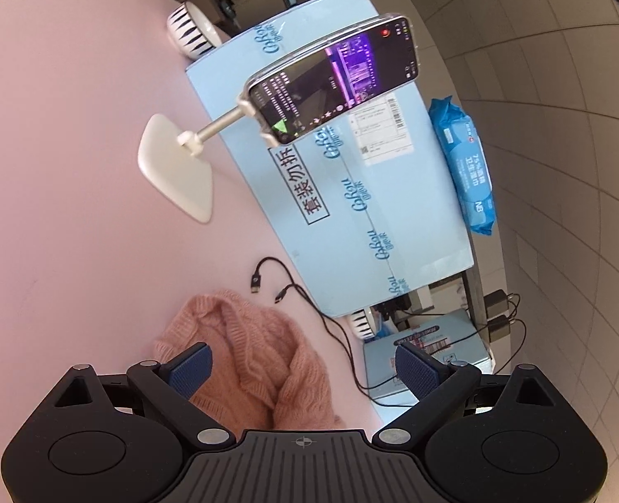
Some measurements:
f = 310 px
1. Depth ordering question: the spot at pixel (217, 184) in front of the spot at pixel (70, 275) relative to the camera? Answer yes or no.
No.
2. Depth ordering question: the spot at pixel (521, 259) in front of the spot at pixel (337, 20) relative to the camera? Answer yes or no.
No.
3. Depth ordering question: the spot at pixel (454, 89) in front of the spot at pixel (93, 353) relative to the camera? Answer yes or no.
No.
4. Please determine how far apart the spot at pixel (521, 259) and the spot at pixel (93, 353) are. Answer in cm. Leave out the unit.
458.0
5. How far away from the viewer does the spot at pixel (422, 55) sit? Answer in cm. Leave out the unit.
324.6
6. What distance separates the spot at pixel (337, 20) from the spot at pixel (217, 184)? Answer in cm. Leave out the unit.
27.1
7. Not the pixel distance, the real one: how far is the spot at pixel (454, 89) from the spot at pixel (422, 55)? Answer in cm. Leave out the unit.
61.4
